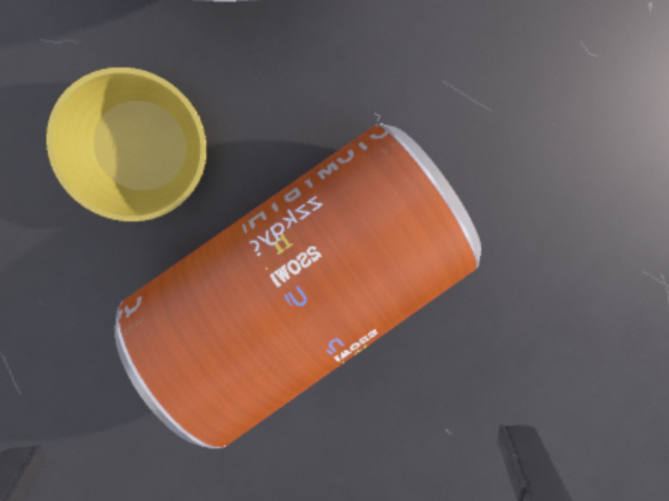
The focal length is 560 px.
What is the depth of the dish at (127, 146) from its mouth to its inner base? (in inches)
0.8
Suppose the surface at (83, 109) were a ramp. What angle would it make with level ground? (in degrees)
65
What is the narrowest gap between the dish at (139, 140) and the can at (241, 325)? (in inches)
0.7
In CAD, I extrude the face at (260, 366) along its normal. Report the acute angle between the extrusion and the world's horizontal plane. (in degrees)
77
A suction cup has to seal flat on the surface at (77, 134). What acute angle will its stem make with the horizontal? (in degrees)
29
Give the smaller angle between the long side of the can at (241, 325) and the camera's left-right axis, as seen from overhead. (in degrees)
35
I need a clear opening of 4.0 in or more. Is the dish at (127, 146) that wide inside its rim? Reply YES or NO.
NO
